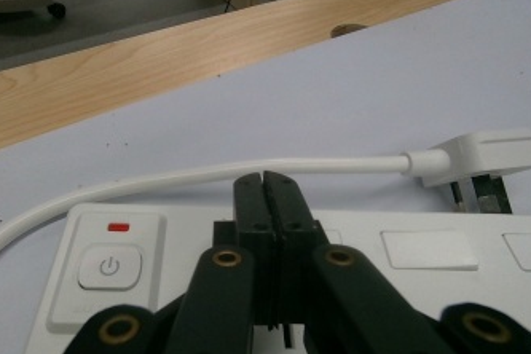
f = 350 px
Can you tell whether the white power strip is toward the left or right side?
Right.
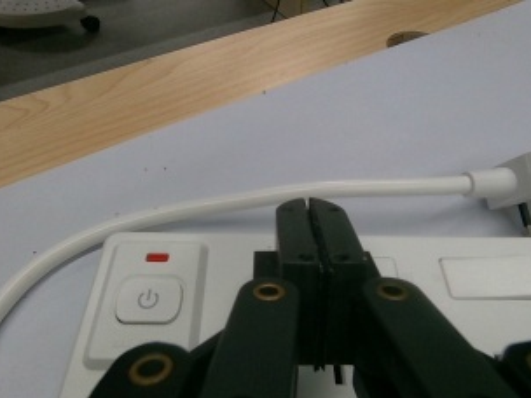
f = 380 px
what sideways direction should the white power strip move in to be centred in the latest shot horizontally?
Left.
